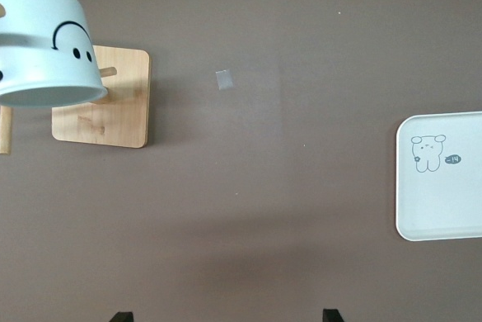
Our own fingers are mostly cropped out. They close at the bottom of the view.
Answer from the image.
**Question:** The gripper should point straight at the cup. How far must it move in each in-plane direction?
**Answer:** Left 6.4 in and up 6.5 in.

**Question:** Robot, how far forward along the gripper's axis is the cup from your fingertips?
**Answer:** 4.3 in.

